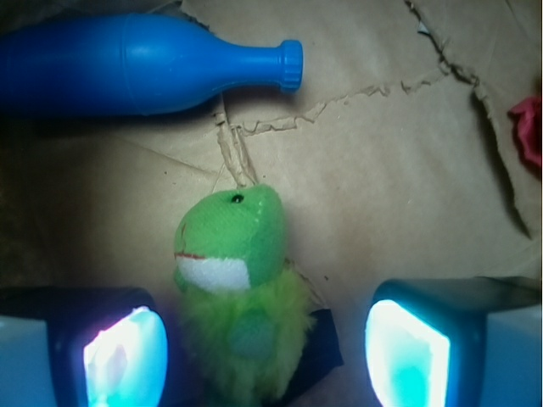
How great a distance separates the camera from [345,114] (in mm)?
118

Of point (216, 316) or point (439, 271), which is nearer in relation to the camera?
point (216, 316)

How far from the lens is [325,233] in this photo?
115 mm

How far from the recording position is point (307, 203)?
11.5 centimetres

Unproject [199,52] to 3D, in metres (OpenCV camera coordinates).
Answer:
(-0.019, -0.052, 0.091)

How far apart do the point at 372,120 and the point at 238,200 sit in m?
0.074

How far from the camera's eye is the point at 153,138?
0.374 feet

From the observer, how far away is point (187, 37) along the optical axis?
9.0 cm

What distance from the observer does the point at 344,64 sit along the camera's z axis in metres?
0.119

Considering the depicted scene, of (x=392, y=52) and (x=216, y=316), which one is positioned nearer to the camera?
(x=216, y=316)

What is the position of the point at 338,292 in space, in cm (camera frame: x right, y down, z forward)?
(3.3, 3.5, 11.3)

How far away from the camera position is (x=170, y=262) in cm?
11.3

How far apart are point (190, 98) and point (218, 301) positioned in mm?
69

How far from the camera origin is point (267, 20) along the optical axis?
0.119 meters

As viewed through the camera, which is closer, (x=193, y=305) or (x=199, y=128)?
(x=193, y=305)

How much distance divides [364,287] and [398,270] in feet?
0.053

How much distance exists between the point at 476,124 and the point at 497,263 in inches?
2.43

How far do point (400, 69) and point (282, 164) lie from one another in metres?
0.068

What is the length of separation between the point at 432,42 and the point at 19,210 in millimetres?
192

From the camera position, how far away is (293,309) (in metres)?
0.082

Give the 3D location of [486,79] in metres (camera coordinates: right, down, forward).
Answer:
(0.104, -0.058, 0.117)
